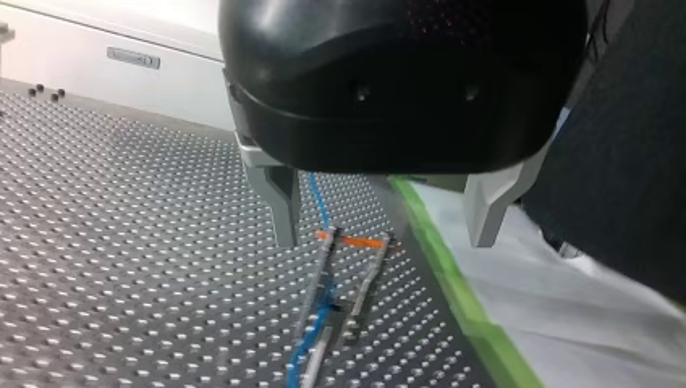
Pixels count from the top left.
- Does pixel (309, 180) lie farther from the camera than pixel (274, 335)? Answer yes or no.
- yes
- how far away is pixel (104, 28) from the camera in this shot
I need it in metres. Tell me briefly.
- Judging by eye, pixel (104, 28) is 1.141 metres from the camera.
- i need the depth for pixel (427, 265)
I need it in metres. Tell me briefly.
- The distance between the lens and pixel (427, 265) is 0.590 metres.
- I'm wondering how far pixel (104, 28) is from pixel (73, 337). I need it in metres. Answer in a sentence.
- In the real scene, pixel (73, 337) and pixel (104, 28) are separated by 1.019 metres, point to point.
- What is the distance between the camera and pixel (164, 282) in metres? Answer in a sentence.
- In this image, the depth of pixel (164, 282) is roughly 0.416 metres.
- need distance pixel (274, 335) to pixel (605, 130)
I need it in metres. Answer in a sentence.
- Pixel (605, 130) lies at a distance from pixel (274, 335) of about 0.688 metres.
